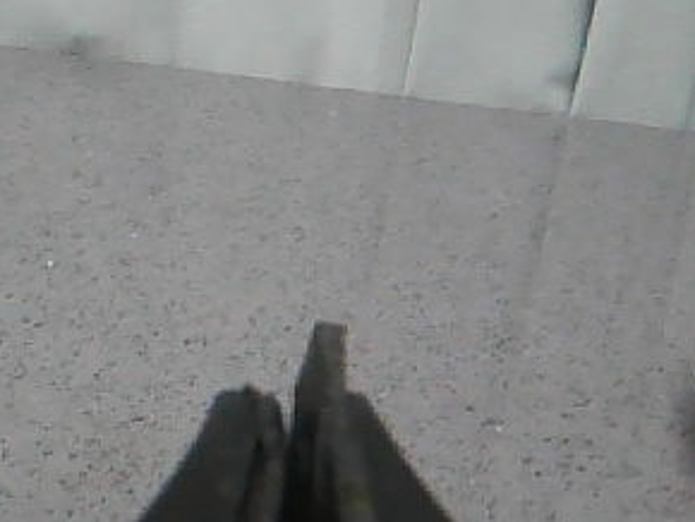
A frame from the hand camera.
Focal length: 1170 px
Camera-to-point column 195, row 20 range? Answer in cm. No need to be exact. I'd estimate 79 cm.
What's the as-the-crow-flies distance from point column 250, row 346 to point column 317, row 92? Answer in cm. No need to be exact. Somewhere around 35 cm.
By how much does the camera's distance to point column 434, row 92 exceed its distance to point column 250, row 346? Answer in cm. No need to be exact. Point column 434, row 92 sits 34 cm further back.
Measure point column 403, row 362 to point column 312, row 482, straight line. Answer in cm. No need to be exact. Roughly 37 cm.
